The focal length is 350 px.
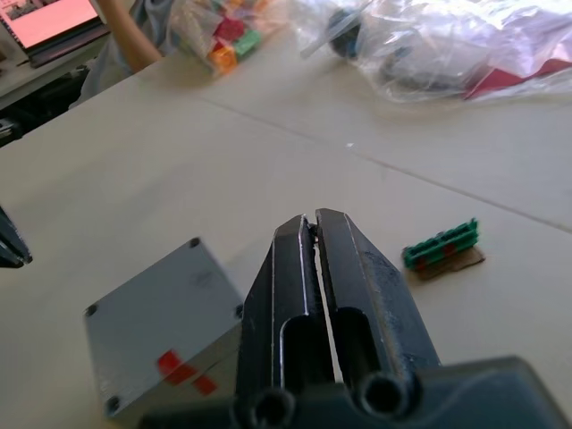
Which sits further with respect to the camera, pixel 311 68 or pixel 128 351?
pixel 311 68

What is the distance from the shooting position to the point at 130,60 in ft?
2.682

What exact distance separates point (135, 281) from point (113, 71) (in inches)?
33.69

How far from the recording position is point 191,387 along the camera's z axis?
0.500 feet

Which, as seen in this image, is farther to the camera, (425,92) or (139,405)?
(425,92)

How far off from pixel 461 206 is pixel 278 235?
7.08 inches

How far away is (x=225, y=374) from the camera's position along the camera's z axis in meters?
0.159

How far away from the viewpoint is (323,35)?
400mm

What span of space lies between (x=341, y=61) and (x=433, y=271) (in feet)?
1.060

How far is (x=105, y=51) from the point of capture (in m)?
0.876

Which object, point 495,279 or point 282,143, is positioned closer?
point 495,279

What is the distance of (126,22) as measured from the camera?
755 millimetres

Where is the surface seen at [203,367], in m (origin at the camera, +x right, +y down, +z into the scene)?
(-0.036, 0.067, 0.150)

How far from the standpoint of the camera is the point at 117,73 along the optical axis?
0.862m

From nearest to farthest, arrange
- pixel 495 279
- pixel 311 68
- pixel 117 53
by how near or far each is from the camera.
pixel 495 279 < pixel 311 68 < pixel 117 53

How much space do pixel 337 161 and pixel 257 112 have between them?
0.157 metres

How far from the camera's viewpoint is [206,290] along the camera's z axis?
0.554 feet

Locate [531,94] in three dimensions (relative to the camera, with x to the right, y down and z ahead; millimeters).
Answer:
(205, -98, 290)

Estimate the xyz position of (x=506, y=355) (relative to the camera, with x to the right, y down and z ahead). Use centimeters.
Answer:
(10.2, 6.7, 16.1)

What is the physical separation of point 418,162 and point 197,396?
216mm

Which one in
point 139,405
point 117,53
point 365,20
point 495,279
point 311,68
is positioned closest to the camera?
point 139,405

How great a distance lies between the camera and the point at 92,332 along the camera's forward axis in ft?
0.542

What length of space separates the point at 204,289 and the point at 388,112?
24.2 centimetres
